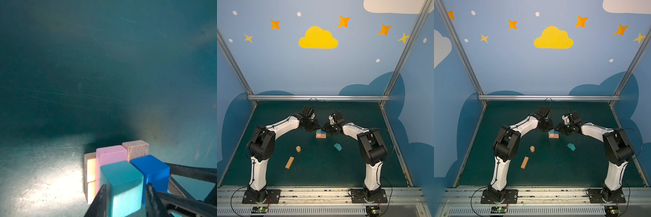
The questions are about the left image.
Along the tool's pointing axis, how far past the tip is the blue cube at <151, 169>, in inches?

Roughly 0.9 in.

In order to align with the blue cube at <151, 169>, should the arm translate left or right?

Right.

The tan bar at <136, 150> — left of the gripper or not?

No.

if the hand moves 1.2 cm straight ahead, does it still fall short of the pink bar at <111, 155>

Yes.

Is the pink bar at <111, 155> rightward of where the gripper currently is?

No.

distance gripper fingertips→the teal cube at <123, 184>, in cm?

Roughly 0.3 cm.

